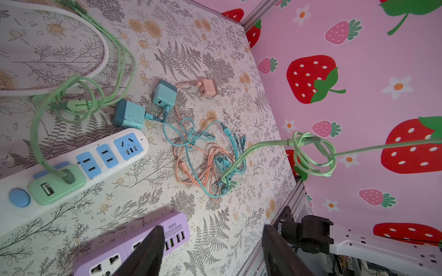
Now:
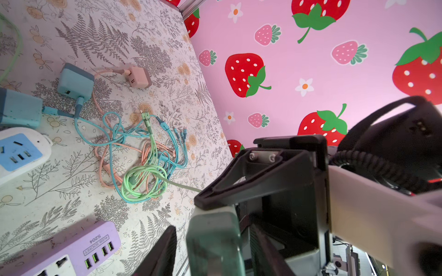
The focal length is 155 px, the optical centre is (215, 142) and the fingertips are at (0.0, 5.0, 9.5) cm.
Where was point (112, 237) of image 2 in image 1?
[184, 227]
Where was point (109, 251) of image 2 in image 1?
[181, 239]
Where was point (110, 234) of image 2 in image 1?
[182, 224]
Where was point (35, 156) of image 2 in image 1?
[139, 150]
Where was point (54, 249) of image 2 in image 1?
[144, 227]
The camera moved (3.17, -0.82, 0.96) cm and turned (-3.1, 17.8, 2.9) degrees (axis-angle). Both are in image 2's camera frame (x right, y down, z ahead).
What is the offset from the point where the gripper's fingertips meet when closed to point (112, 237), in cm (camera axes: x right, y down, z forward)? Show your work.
In image 1: (184, 227)
Lens distortion: small
With the camera's turn undone = (184, 227) rotated by (3.1, -17.8, -2.9) degrees = (135, 228)
Shift in x = 135 - 112 = 23 px
Pixels from centre = 135 - 215 = -80 px
Depth = (focal length × move right - pixels from centre × move ahead) / shift = (155 × 3.17 - (-80) × 0.96) / 23 = (491.35 - (-76.8)) / 23 = 568.15 / 23 = 24.7 cm
Right of the camera ≈ -16.5 cm
Down from the camera ≈ 14.1 cm
From the fingertips = (right, down, depth) - fingertips = (-16.5, 14.1, 24.7) - (0.0, 5.0, 9.5) = (-16.5, 9.1, 15.2) cm
Between the fingers? no
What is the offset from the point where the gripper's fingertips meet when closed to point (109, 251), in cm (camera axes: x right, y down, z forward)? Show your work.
In image 1: (181, 239)
Lens distortion: small
With the camera's turn undone = (181, 239) rotated by (3.1, -17.8, -2.9) degrees = (133, 241)
Shift in x = 133 - 109 = 24 px
Pixels from centre = 133 - 215 = -82 px
Depth = (focal length × move right - pixels from centre × move ahead) / shift = (155 × 3.17 - (-82) × 0.96) / 24 = (491.35 - (-78.72)) / 24 = 570.07 / 24 = 23.8 cm
Right of the camera ≈ -16.5 cm
Down from the camera ≈ 15.7 cm
From the fingertips = (right, down, depth) - fingertips = (-16.5, 15.7, 23.8) - (0.0, 5.0, 9.5) = (-16.5, 10.7, 14.3) cm
Between the fingers? no
